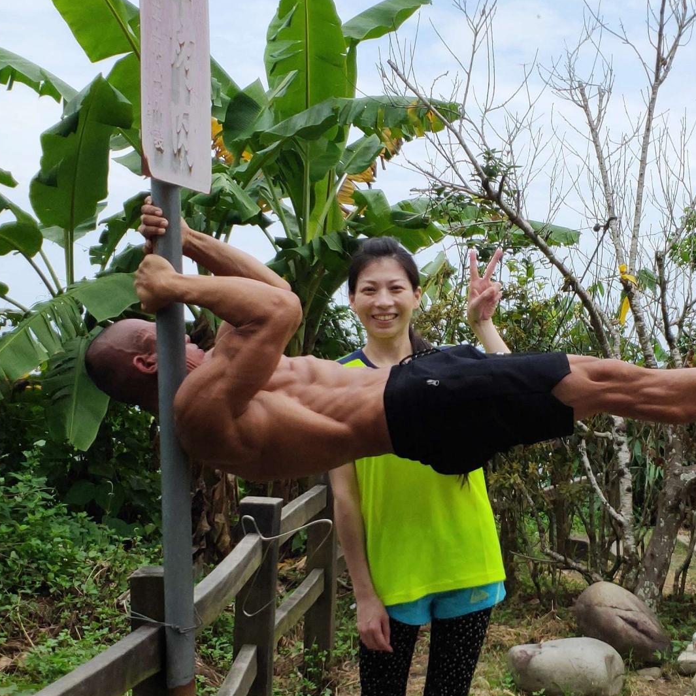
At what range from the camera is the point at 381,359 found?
328 cm

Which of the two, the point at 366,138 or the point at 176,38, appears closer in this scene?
the point at 176,38

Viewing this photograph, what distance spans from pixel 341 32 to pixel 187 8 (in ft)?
17.5

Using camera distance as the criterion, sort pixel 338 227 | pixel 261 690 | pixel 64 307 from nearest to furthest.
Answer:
pixel 261 690, pixel 64 307, pixel 338 227

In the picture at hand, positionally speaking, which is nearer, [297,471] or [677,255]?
[297,471]

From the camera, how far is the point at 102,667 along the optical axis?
8.65ft

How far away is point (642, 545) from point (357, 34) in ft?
13.1

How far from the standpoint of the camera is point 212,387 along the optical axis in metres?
2.58

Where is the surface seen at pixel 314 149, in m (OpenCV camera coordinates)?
(-0.21, -1.31, 7.83)

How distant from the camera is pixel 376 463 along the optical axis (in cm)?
329

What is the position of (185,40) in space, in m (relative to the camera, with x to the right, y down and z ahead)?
(-0.35, -0.67, 2.64)

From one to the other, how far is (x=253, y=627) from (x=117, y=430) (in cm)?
373

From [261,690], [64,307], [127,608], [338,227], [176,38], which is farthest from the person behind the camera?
[338,227]

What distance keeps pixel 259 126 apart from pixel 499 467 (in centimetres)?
274

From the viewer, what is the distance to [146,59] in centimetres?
260

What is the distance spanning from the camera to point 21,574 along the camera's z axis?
6.25 m

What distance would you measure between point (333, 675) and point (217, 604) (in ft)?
9.16

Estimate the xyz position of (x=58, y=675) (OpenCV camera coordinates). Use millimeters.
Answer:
(-1127, 1284, 4626)

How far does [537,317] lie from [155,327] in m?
5.52

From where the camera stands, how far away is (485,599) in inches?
126

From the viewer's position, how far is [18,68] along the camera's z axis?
25.6 feet

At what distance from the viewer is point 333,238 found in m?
7.52

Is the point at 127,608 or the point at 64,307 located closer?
the point at 127,608
